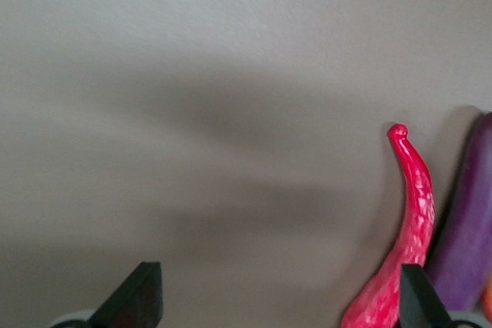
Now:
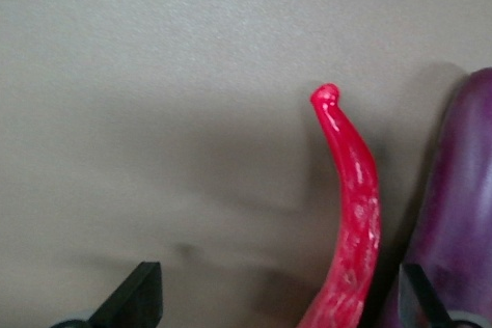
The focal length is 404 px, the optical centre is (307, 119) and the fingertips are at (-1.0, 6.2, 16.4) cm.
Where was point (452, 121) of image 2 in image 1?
[474, 146]
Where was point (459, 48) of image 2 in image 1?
[477, 95]
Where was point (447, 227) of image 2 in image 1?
[473, 209]
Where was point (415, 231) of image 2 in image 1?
[452, 212]
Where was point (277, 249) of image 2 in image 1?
[366, 225]
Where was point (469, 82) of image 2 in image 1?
[485, 121]
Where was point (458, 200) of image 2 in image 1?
[479, 194]
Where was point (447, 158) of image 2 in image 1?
[473, 169]
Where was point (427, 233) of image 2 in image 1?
[460, 212]
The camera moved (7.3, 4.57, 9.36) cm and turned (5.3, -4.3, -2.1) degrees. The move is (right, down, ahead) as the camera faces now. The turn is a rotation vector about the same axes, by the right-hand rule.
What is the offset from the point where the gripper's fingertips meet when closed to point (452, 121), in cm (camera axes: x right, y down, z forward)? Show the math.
In image 1: (474, 146)
Lens distortion: small
With the camera's turn undone = (474, 146) rotated by (-5.3, 4.3, 2.1) degrees = (511, 193)
Shift in y = 193 - 121 = 72 px
Pixels from centre = 193 - 119 = 74 px
Depth = (focal length · move down - pixels from centre · move ahead) / shift = (404 · 4.57 - 74 · 9.36) / 72 = (1846.28 - 692.64) / 72 = 1153.64 / 72 = 16.0 cm
Right of the camera = (x - centre x) · depth / focal length = (452 - 307) · 16.0 / 404 = 5.7 cm
Down from the camera = (y - centre y) · depth / focal length = (121 - 119) · 16.0 / 404 = 0.1 cm
From the fingertips = (right, down, depth) - fingertips = (5.7, 0.1, 16.0) - (-1.0, 6.2, 16.4) = (6.7, -6.1, -0.4) cm
Would the fingertips close on that exact spot? no
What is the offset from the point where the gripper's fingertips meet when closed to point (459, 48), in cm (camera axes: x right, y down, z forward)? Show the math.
In image 1: (477, 95)
Lens distortion: small
With the camera's turn undone = (477, 95) rotated by (-5.3, 4.3, 2.1) degrees = (514, 139)
Shift in y = 139 - 48 = 91 px
Pixels from centre = 139 - 119 = 20 px
Depth = (focal length · move down - pixels from centre · move ahead) / shift = (404 · 4.57 - 20 · 9.36) / 91 = (1846.28 - 187.2) / 91 = 1659.08 / 91 = 18.2 cm
Right of the camera = (x - centre x) · depth / focal length = (459 - 307) · 18.2 / 404 = 6.8 cm
Down from the camera = (y - centre y) · depth / focal length = (48 - 119) · 18.2 / 404 = -3.2 cm
From the fingertips = (right, down, depth) - fingertips = (6.8, -3.2, 18.2) - (-1.0, 6.2, 16.4) = (7.8, -9.4, 1.8) cm
Would the fingertips close on that exact spot? no
